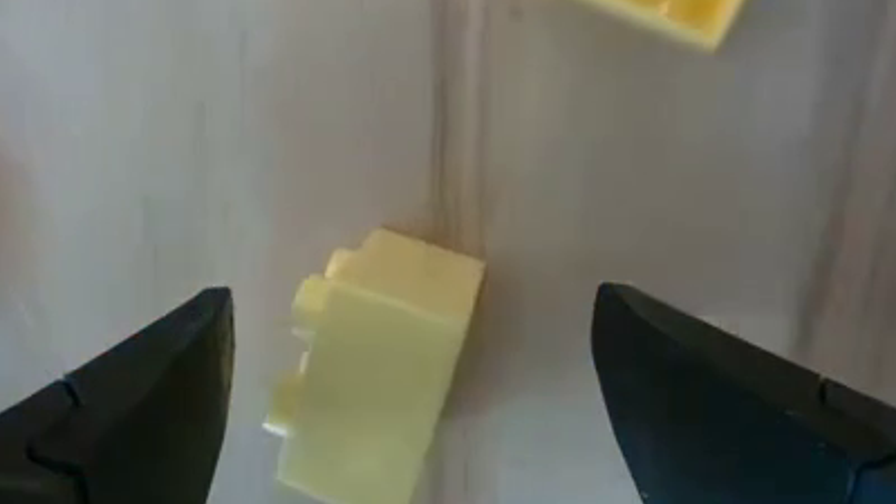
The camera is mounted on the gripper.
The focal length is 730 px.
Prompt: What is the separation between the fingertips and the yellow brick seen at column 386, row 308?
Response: I estimate 1.1 cm.

